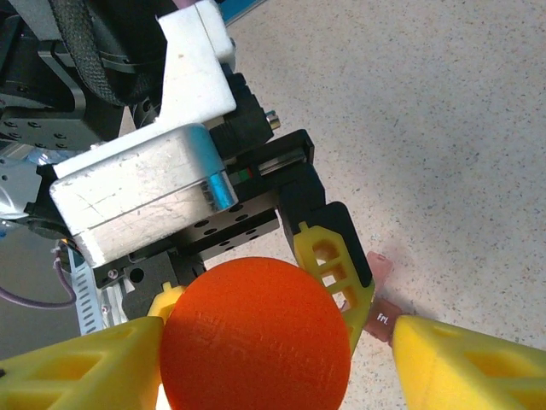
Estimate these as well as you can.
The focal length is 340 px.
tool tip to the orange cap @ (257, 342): 10 millimetres
